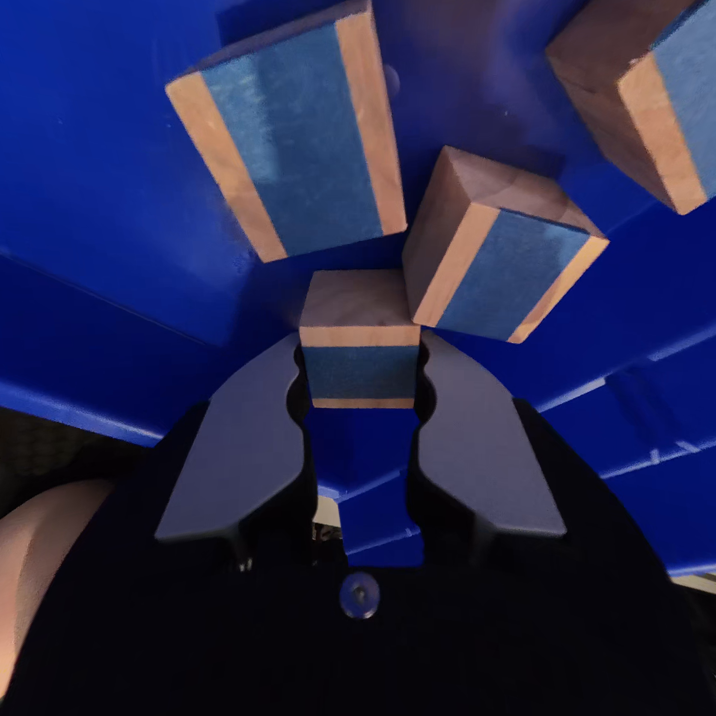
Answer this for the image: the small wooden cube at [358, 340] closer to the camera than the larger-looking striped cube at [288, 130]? No
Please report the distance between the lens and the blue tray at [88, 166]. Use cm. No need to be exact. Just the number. 11
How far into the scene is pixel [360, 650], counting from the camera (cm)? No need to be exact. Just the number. 5
